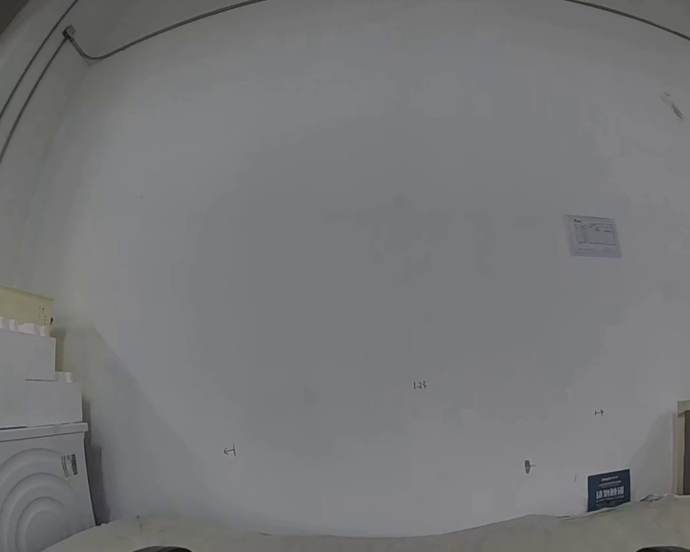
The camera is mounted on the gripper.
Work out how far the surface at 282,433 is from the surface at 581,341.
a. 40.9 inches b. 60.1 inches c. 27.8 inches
a
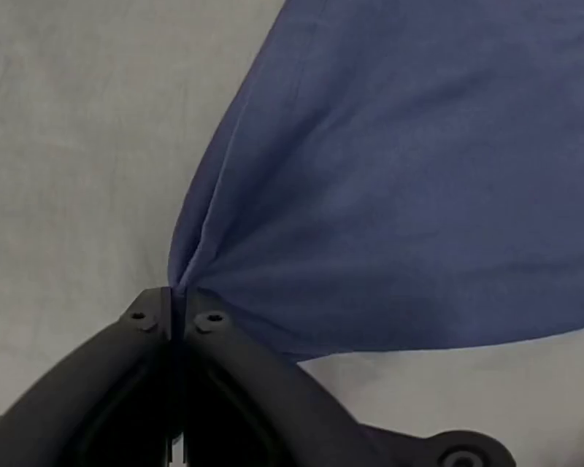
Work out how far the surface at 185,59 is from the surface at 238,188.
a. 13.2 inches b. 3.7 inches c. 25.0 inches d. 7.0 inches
b
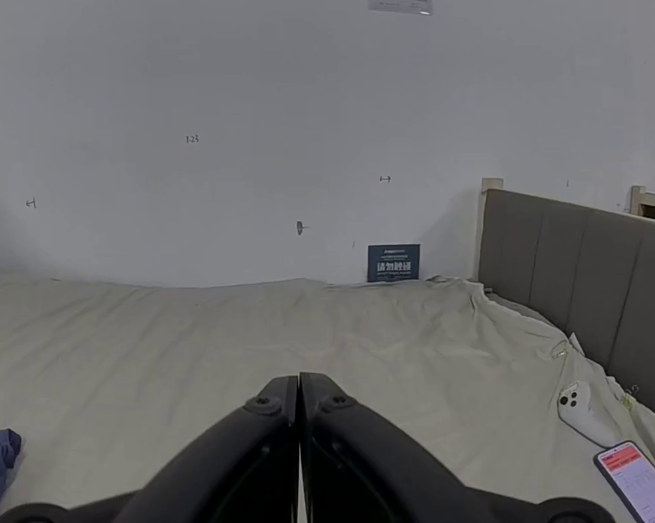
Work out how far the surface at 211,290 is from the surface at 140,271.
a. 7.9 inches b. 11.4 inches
b
